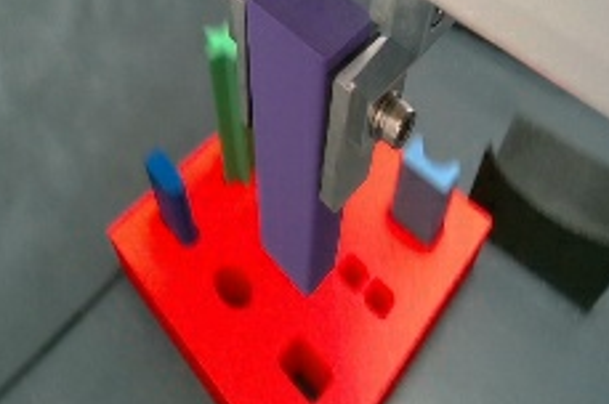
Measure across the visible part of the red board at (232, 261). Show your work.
Real span ≈ 24.1 cm
Edges: (139, 202), (403, 371)
Span in the image = √((403 − 139)² + (371 − 202)²) = 313 px
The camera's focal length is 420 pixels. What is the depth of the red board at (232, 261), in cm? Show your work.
Depth = focal length × real span / span in the image = 420 × 24.1 / 313 = 32.3 cm
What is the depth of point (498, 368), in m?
0.335
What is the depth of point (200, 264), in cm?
33.6
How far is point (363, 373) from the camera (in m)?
0.287
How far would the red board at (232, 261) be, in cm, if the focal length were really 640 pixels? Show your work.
Depth = focal length × real span / span in the image = 640 × 24.1 / 313 = 49.3 cm
